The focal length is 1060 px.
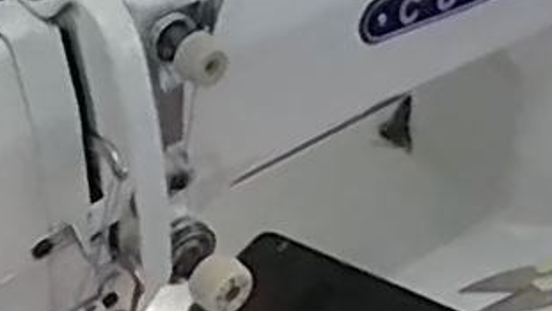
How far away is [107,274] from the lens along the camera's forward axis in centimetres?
38.2

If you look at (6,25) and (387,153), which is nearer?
(6,25)

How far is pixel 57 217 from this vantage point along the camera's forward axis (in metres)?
0.34

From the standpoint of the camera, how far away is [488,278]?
55.2cm

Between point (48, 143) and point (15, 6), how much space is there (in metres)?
0.04

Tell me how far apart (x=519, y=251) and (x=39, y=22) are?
33.1cm

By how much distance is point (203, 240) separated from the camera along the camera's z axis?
1.243ft

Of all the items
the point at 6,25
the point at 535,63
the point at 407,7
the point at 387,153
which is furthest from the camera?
the point at 387,153

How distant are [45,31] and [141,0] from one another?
3.2 centimetres

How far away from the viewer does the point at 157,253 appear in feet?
1.08

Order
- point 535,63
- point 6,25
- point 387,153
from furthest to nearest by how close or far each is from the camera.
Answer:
1. point 387,153
2. point 535,63
3. point 6,25

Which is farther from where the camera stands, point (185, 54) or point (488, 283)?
point (488, 283)

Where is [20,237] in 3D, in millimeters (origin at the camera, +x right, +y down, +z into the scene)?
(-82, 26, 337)

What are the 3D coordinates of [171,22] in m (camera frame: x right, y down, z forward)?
(-0.032, -0.041, 0.330)

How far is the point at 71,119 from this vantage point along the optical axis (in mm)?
330

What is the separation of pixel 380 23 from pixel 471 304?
0.19 meters

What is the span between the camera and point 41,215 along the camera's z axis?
13.35 inches

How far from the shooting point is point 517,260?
565 mm

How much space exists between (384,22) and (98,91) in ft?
0.40

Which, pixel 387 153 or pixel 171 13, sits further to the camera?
pixel 387 153

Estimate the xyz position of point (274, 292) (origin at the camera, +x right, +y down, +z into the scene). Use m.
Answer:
(-0.001, 0.069, 0.537)

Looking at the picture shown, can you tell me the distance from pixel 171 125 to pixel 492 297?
24.5 cm

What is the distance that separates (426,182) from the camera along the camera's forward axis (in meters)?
0.62
